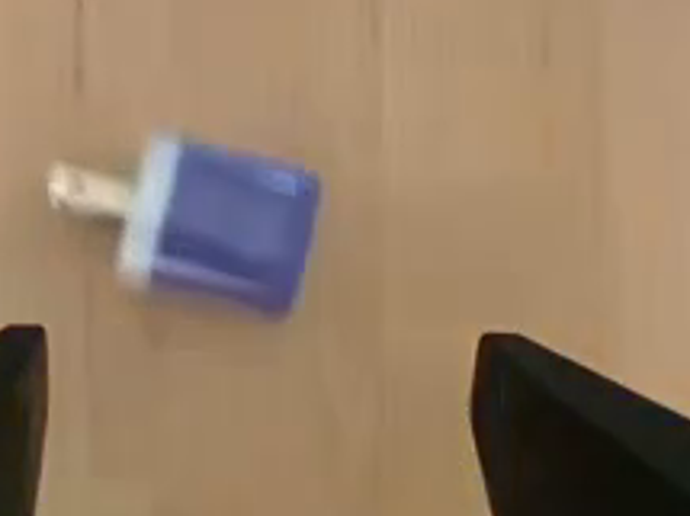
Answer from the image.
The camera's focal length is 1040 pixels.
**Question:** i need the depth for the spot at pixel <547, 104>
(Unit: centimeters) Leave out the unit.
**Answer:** 23.5

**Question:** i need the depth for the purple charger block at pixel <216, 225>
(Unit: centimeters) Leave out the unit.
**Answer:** 19.2

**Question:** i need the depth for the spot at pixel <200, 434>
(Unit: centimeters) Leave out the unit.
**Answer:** 21.8

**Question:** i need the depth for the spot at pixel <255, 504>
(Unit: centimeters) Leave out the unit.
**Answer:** 21.9

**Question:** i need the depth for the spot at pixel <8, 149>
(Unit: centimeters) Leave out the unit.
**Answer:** 21.4

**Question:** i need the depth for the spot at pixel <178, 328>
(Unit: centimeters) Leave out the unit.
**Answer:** 21.8

